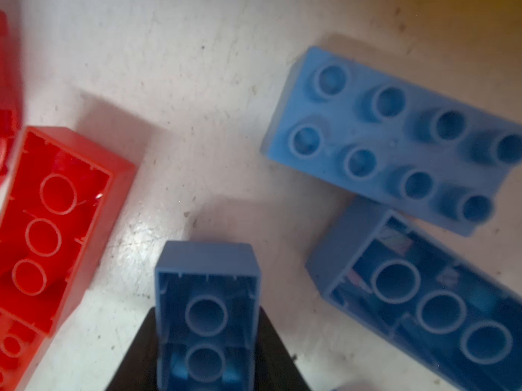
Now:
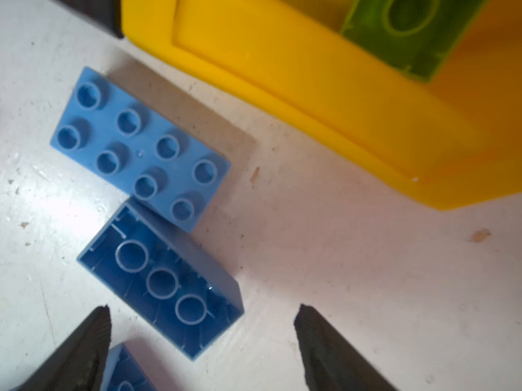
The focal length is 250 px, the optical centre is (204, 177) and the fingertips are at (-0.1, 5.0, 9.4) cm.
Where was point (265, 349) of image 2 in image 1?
out of view
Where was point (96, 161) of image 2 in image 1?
[347, 163]
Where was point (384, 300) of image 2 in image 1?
out of view
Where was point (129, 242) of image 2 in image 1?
[390, 264]
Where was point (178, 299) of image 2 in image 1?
[466, 331]
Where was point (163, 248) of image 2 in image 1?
[440, 265]
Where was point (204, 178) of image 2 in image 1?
[511, 157]
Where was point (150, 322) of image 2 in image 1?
[428, 366]
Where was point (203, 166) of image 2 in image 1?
[510, 141]
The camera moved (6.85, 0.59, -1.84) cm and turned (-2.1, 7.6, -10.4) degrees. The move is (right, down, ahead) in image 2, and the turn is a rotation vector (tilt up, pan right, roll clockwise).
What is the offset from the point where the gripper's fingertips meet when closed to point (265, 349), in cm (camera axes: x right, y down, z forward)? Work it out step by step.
In image 1: out of view, so can't triangulate
Depth ≈ 13.1 cm
Right of the camera ≈ 3.2 cm
Down from the camera ≈ 8.5 cm
From the fingertips = (right, down, depth) − fingertips = (3.2, 8.5, 13.1) − (-0.1, 5.0, 9.4) = (3.3, 3.5, 3.7) cm
Between the fingers? no
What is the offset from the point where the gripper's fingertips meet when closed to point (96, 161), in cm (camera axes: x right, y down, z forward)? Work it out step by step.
In image 1: (347, 163)
Lens distortion: small
Corrected for the turn = (347, 163) rotated by (2.1, -7.6, 10.4) degrees = (307, 177)
Shift in x = 307 − 96 = 211 px
Pixels from centre = 307 − 204 = 103 px
Depth = (focal length × move right − pixels from centre × move ahead) / shift = (250 × 6.85 − 103 × (-1.84)) / 211 = (1712.5 − (-189.52)) / 211 = 1902.02 / 211 = 9.0 cm
Right of the camera = (x − centre x) × depth / focal length = (96 − 204) × 9.0 / 250 = -3.9 cm
Down from the camera = (y − centre y) × depth / focal length = (161 − 177) × 9.0 / 250 = -0.6 cm
From the fingertips = (right, down, depth) − fingertips = (-3.9, -0.6, 9.0) − (-0.1, 5.0, 9.4) = (-3.8, -5.6, -0.4) cm
Between the fingers? no
